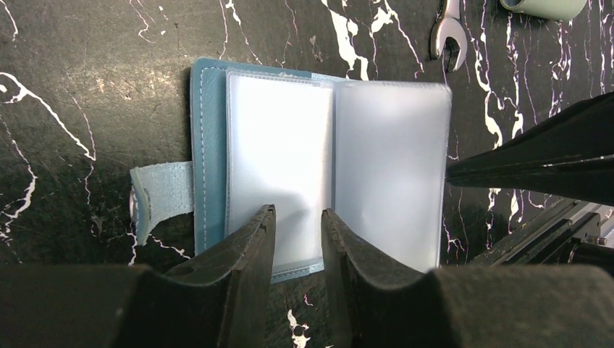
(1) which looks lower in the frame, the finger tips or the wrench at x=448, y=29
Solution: The finger tips are lower in the frame.
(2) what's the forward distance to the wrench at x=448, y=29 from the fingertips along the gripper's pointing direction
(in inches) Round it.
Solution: 5 in.
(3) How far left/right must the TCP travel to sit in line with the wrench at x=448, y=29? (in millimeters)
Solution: Approximately 103 mm to the right.
